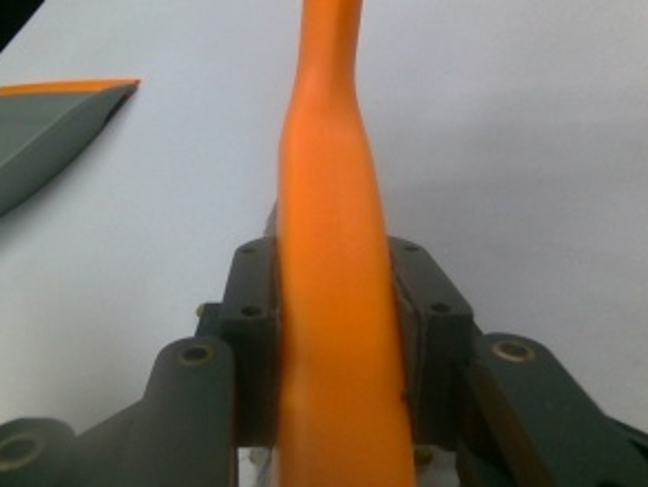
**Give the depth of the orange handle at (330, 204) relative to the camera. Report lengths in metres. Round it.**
approximately 0.09 m

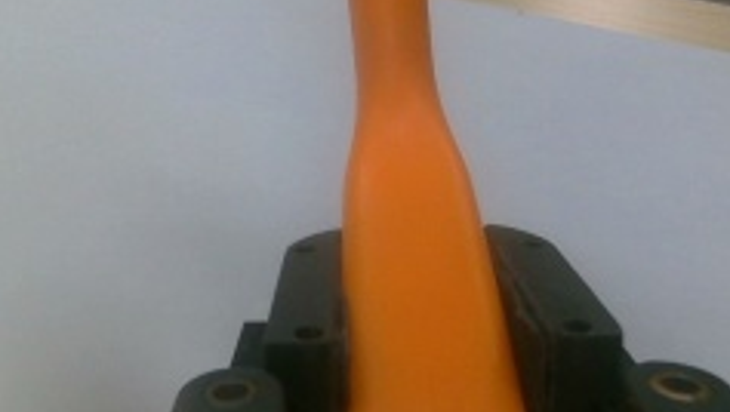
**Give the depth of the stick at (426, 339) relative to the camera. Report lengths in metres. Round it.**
approximately 0.09 m

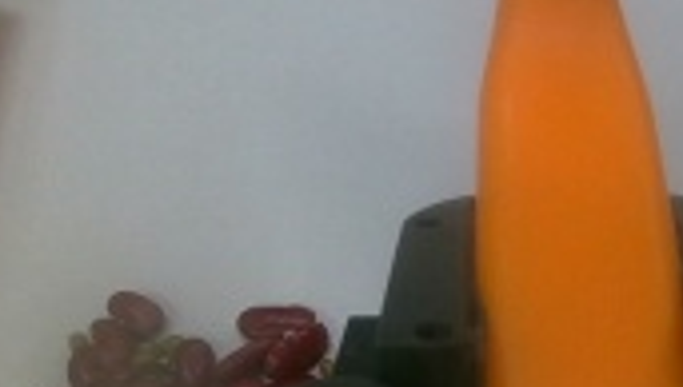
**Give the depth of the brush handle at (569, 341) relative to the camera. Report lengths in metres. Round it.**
approximately 0.08 m

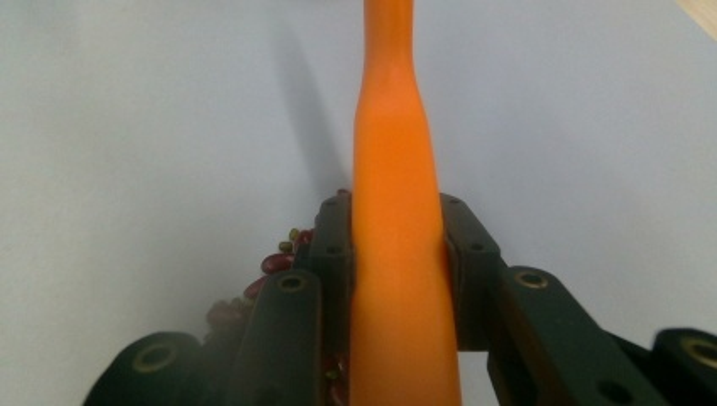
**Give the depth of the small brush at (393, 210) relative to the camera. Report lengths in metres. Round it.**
approximately 0.09 m

